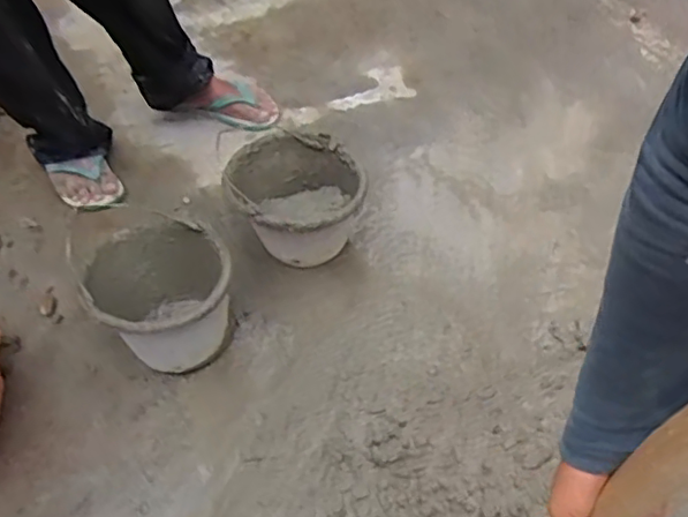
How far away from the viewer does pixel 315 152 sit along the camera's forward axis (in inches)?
49.95

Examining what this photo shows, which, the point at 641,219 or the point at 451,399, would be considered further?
the point at 451,399

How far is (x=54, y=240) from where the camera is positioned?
1.324 metres

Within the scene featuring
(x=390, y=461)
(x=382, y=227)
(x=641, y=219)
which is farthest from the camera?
(x=382, y=227)

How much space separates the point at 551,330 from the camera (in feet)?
3.568

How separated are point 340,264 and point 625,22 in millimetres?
992

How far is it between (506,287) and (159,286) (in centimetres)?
60.0

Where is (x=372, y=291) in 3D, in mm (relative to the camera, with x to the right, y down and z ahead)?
(54, 60, 1191)

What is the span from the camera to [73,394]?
43.11 inches

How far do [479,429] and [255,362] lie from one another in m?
0.397

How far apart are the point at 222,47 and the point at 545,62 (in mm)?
771

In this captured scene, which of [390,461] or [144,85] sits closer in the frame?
[390,461]

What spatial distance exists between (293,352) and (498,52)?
0.938m

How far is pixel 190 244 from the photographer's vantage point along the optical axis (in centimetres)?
115.8

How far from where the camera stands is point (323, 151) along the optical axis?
1243 millimetres

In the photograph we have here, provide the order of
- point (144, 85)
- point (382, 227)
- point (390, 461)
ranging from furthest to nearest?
point (144, 85) → point (382, 227) → point (390, 461)

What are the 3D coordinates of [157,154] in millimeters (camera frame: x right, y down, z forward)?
(-386, -214, 1471)

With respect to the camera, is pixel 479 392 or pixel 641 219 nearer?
pixel 641 219

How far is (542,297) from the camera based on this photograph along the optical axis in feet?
3.738

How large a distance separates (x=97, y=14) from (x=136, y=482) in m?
0.809

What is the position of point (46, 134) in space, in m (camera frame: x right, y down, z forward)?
(-0.564, -0.232, 1.371)

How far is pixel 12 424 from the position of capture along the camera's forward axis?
1.060 metres

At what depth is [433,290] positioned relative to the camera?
46.36 inches
